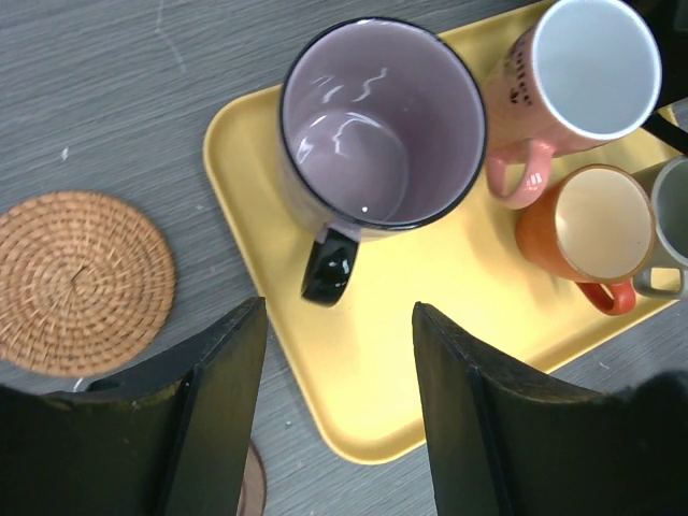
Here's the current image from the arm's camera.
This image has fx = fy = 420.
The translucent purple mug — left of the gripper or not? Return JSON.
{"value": false}
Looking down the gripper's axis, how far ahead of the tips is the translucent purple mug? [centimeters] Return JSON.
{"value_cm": 12.3}
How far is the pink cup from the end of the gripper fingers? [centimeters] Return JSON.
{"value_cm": 18.9}
